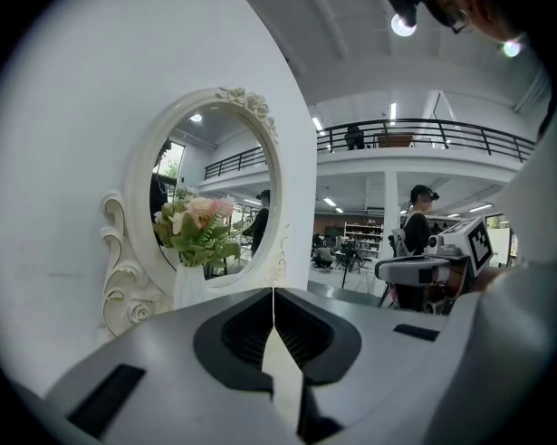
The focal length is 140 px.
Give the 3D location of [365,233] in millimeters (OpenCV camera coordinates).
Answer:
(4031, 533, 5734)

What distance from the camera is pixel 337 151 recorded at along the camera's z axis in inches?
120.05

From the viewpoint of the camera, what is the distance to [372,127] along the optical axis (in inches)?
97.05

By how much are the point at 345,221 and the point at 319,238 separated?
1.559 m

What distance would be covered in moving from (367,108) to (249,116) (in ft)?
14.542

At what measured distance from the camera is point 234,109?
0.351 metres

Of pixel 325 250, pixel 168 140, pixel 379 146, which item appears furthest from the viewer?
pixel 325 250

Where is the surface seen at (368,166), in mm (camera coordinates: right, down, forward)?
(1854, -1147, 2420)

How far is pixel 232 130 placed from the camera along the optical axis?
1.262 feet

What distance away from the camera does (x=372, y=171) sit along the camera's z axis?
236.7 cm

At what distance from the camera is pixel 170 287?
0.237 meters

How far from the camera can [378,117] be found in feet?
9.189

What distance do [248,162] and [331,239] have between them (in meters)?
5.999

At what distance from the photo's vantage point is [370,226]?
564.1cm

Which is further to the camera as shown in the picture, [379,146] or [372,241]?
[372,241]

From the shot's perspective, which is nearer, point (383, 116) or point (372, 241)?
point (383, 116)

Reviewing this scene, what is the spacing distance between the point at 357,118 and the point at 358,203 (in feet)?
10.925

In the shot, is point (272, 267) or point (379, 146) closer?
point (272, 267)

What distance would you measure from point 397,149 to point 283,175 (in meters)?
2.826

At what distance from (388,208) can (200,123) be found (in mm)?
2991

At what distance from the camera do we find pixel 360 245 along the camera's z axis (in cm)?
577.5

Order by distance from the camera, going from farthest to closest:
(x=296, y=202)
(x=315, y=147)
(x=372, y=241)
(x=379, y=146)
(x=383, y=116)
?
(x=372, y=241)
(x=383, y=116)
(x=379, y=146)
(x=315, y=147)
(x=296, y=202)

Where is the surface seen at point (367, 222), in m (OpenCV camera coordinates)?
(4.108, 0.029, 5.706)
